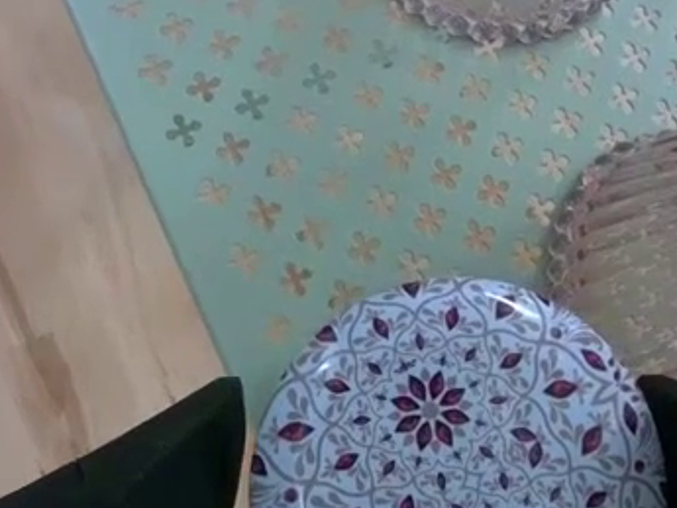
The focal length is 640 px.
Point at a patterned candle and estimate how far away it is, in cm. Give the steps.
Pixel: (446, 473)
Endpoints: (252, 468), (664, 468)
Size in pixels = 664 - 252 = 412 px
Physical size ≈ 5.8 cm
Depth = focal length × physical size / size in pixels = 640 × 5.8 / 412 = 9.0 cm
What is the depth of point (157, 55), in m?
0.14
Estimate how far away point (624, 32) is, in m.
0.15
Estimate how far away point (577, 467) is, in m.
0.09
